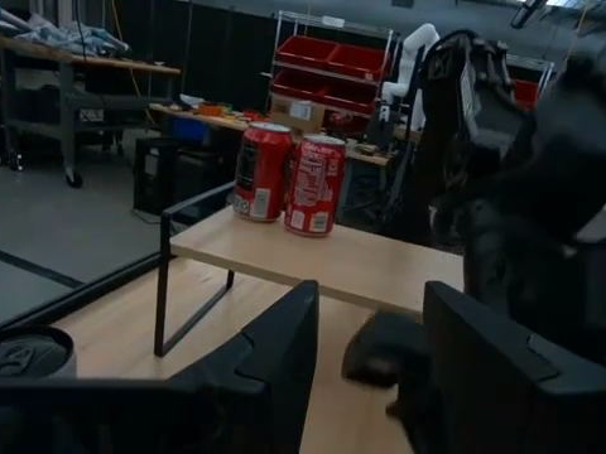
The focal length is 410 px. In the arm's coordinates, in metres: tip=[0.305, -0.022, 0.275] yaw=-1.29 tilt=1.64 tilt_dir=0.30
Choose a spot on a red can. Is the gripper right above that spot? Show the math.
Red can: at (265, 150)
Where the gripper would land: below the picture
Offset right in the picture ≈ -0.099 m
Offset up in the picture ≈ 0.416 m
Picture right, in the arm's axes = (cos(yaw), sin(yaw)) = (cos(-1.29), sin(-1.29)) = (0.277, -0.961)
Picture up, in the arm's axes = (-sin(yaw), cos(yaw)) = (0.961, 0.277)
Move = offset right × picture right + offset up × picture up = -0.099 × (0.277, -0.961) + 0.416 × (0.961, 0.277) = (0.372, 0.210) m
New position = tip + move = (0.305, -0.022) + (0.372, 0.210) = (0.677, 0.188) m
Distance to move = √(0.372² + 0.210²) = 0.427 m
Lined up (within 0.02 m)? 0.427 ≥ 0.02, so no
